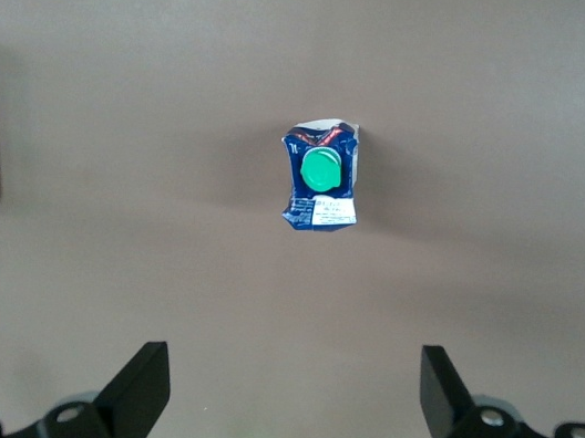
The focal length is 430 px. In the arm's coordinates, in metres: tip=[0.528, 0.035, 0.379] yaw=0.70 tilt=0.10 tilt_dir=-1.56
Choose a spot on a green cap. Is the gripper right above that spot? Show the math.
Green cap: pixel (320, 169)
Spot straight below the gripper: (326, 229)
Offset right in the picture ≈ -0.003 m
Offset up in the picture ≈ 0.049 m
Picture right, in the arm's axes = (cos(yaw), sin(yaw)) = (cos(0.70), sin(0.70)) = (0.765, 0.644)
Picture up, in the arm's axes = (-sin(yaw), cos(yaw)) = (-0.644, 0.765)
Move = offset right · picture right + offset up · picture up = -0.003 · (0.765, 0.644) + 0.049 · (-0.644, 0.765) = (-0.034, 0.036) m
Goal = tip + move = (0.528, 0.035) + (-0.034, 0.036) = (0.494, 0.071) m
Distance to move = √((-0.034)² + 0.036²) = 0.050 m
Lined up (within 0.02 m)? 0.050 ≥ 0.02, so no
